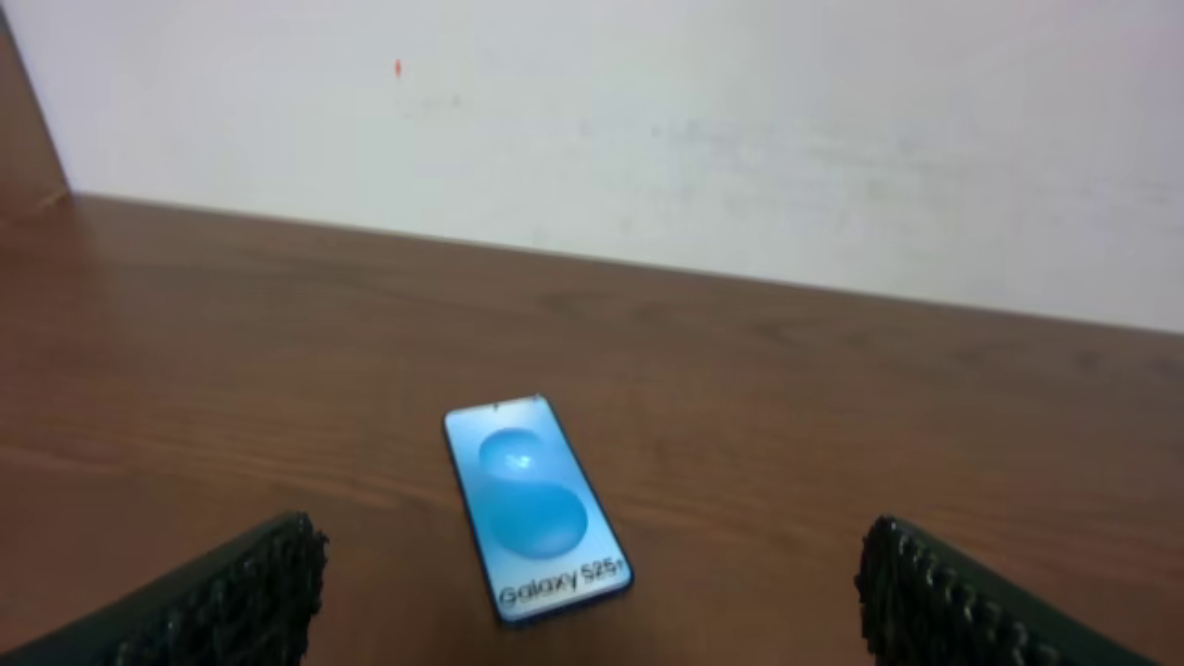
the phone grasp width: 7.2 cm.
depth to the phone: 32.5 cm.
